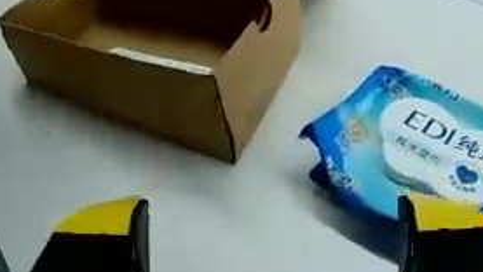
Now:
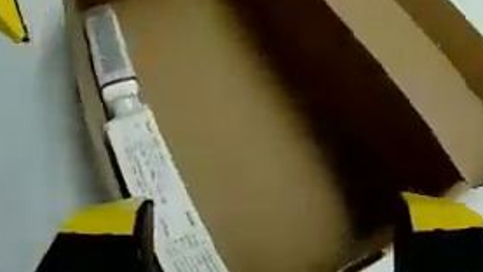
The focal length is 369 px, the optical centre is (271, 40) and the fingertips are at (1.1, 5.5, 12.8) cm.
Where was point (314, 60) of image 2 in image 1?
[193, 3]
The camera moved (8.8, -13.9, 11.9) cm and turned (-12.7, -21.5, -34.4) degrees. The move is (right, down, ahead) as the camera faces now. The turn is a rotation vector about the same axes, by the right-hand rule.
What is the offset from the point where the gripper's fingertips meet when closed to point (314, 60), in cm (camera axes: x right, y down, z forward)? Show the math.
Match in image 1: (193, 3)
Lens distortion: small
Without the rotation = (193, 3) rotated by (12.7, 21.5, 34.4) degrees = (387, -78)
Disparity in y = -78 - 60 = -138 px
Pixels from centre = -78 - 40 = -118 px
Depth = (focal length * move down - pixels from centre * move ahead) / disparity = (369 * (-13.9) - (-118) * 11.9) / (-138) = (-5129.1 - (-1404.2)) / (-138) = -3724.9 / (-138) = 27.0 cm
Right of the camera = (x - centre x) * depth / focal length = (314 - 271) * 27.0 / 369 = 3.1 cm
Down from the camera = (y - centre y) * depth / focal length = (60 - 40) * 27.0 / 369 = 1.5 cm
Offset = (right, down, depth) - fingertips = (3.1, 1.5, 27.0) - (1.1, 5.5, 12.8) = (2.0, -4.0, 14.2) cm
Between the fingers? no
